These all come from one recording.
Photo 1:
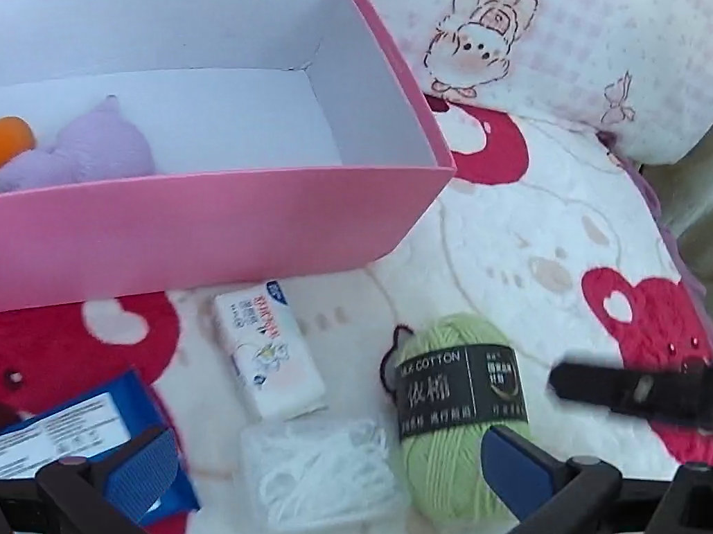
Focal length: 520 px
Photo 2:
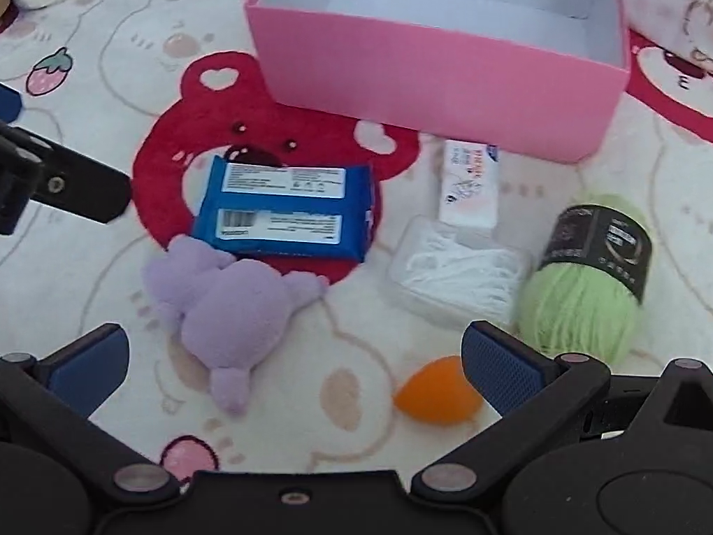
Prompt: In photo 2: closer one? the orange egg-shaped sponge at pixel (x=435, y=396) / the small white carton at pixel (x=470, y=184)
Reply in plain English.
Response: The orange egg-shaped sponge is the nearer one.

